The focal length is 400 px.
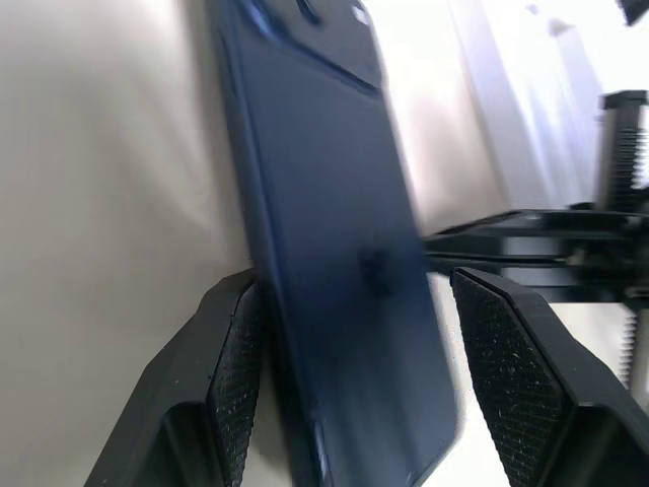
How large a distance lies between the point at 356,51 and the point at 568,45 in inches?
13.17

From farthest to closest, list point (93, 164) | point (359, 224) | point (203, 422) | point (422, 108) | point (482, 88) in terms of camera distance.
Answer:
point (482, 88), point (422, 108), point (359, 224), point (93, 164), point (203, 422)

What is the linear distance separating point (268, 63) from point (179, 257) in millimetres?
53

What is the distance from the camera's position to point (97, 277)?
0.077 m

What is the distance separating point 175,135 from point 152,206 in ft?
0.061

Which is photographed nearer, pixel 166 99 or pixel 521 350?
pixel 521 350

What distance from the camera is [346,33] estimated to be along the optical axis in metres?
0.134

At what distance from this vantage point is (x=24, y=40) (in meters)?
0.079

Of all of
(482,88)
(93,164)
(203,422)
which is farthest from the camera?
(482,88)

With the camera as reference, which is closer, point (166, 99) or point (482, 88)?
point (166, 99)

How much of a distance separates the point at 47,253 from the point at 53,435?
3.3 centimetres

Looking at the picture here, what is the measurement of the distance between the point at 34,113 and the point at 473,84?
0.212m

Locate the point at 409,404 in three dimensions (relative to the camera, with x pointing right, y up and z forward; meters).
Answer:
(0.023, -0.044, 0.111)

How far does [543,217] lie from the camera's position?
0.138 meters

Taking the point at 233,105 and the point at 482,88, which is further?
the point at 482,88

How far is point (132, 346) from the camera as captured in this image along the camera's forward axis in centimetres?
7.7

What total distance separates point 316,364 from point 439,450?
0.057 meters

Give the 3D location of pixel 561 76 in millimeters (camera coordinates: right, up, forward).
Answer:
(198, 142, 332)

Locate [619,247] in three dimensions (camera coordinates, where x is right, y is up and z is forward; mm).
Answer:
(99, 0, 133)

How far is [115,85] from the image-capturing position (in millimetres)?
87

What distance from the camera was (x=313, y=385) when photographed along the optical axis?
0.086m

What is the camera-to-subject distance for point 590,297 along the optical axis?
0.135 meters

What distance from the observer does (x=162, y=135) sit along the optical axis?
9.1 cm
